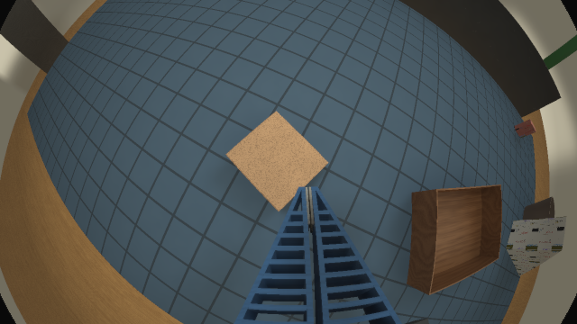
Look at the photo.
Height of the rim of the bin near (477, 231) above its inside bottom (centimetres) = 3.8
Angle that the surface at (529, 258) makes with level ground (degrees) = 90
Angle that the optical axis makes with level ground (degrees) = 77
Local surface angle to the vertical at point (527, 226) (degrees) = 0
